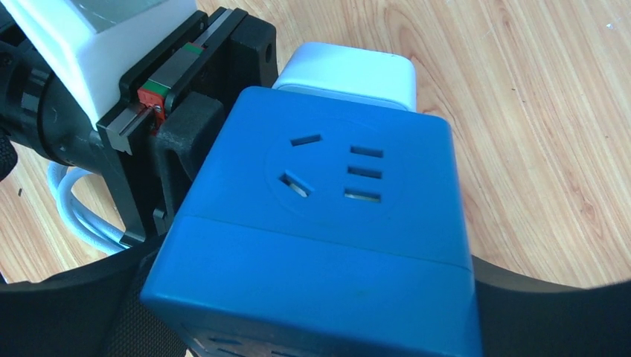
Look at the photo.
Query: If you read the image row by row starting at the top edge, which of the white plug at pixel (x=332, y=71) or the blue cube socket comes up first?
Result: the white plug
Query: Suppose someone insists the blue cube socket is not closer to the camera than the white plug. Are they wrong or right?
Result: wrong
